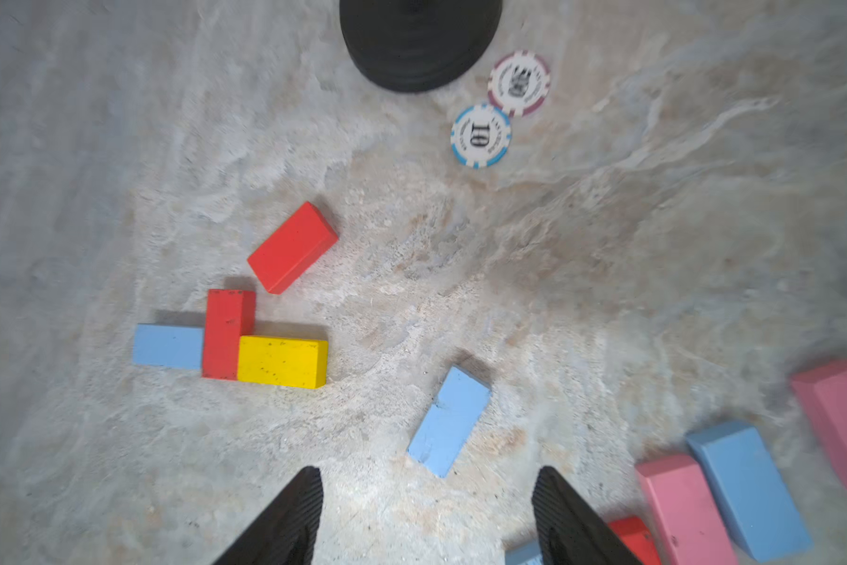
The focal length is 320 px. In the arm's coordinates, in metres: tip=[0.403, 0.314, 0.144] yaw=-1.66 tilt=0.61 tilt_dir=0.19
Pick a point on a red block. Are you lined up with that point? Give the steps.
Red block: pixel (304, 236)
Where the gripper would land if lowered straight down: (457, 406)
Gap right in the image: about -0.105 m
Gap up in the image: about 0.103 m
Image right, in the arm's axes = (cos(yaw), sin(yaw)) = (cos(-1.66), sin(-1.66)) = (-0.089, -0.996)
Image up, in the arm's axes = (-sin(yaw), cos(yaw)) = (0.996, -0.089)
Move = gap right * image right + gap up * image up = -0.105 * (-0.089, -0.996) + 0.103 * (0.996, -0.089) = (0.112, 0.095) m
Target = tip + move = (0.403, 0.314) + (0.112, 0.095) = (0.515, 0.409) m
Distance to move = sqrt(0.112^2 + 0.095^2) = 0.147 m
Lined up (within 0.02 m)? 0.147 >= 0.02, so no
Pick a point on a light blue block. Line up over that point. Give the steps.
Light blue block: pixel (166, 346)
Where the gripper would land if lowered straight down: (457, 406)
Gap right in the image: about -0.216 m
Gap up in the image: about 0.031 m
Image right, in the arm's axes = (cos(yaw), sin(yaw)) = (cos(-1.66), sin(-1.66)) = (-0.089, -0.996)
Image up, in the arm's axes = (-sin(yaw), cos(yaw)) = (0.996, -0.089)
Move = gap right * image right + gap up * image up = -0.216 * (-0.089, -0.996) + 0.031 * (0.996, -0.089) = (0.050, 0.212) m
Target = tip + move = (0.403, 0.314) + (0.050, 0.212) = (0.453, 0.526) m
Distance to move = sqrt(0.050^2 + 0.212^2) = 0.218 m
Lined up to begin with (within 0.02 m)? 0.218 >= 0.02, so no
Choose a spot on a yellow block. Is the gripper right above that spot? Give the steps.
Yellow block: pixel (283, 361)
Where the gripper would land if lowered straight down: (457, 406)
Gap right in the image: about -0.118 m
Gap up in the image: about 0.023 m
Image right, in the arm's axes = (cos(yaw), sin(yaw)) = (cos(-1.66), sin(-1.66)) = (-0.089, -0.996)
Image up, in the arm's axes = (-sin(yaw), cos(yaw)) = (0.996, -0.089)
Move = gap right * image right + gap up * image up = -0.118 * (-0.089, -0.996) + 0.023 * (0.996, -0.089) = (0.033, 0.115) m
Target = tip + move = (0.403, 0.314) + (0.033, 0.115) = (0.436, 0.429) m
Distance to move = sqrt(0.033^2 + 0.115^2) = 0.120 m
Lined up (within 0.02 m)? 0.120 >= 0.02, so no
